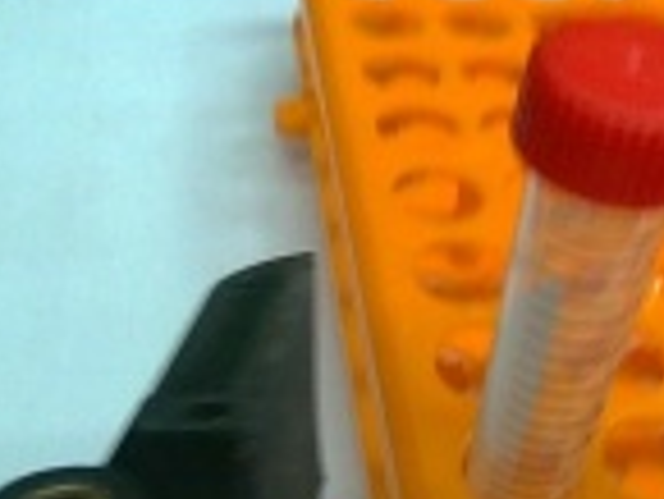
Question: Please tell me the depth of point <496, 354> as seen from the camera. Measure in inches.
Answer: ~4.9 inches.

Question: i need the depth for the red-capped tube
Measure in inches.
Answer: ~4.3 inches.

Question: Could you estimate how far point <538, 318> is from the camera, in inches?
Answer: ~4.5 inches.

